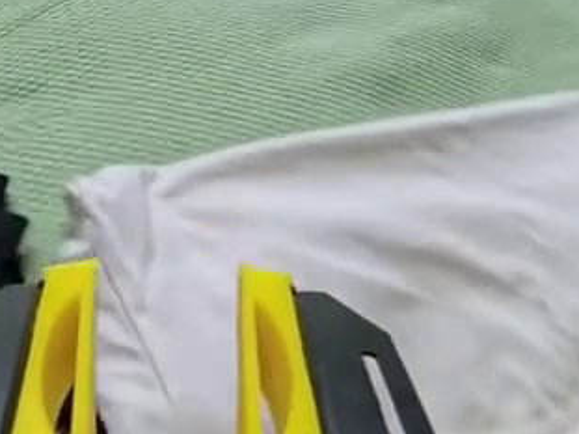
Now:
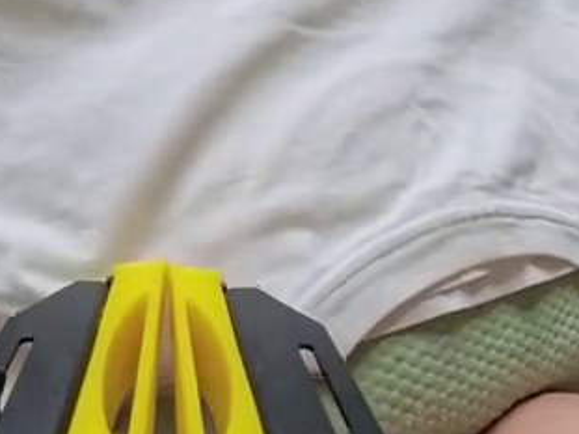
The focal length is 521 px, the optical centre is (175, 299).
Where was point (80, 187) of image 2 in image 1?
out of view
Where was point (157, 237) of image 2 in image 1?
out of view
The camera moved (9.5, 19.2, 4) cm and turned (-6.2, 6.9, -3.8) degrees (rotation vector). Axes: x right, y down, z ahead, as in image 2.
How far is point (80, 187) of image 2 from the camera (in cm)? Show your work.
Same point in image 1: out of view, so can't triangulate
Depth by eye ~ 17.2 cm
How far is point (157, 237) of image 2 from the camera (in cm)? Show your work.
Same point in image 1: out of view, so can't triangulate
Depth by eye ~ 17.4 cm
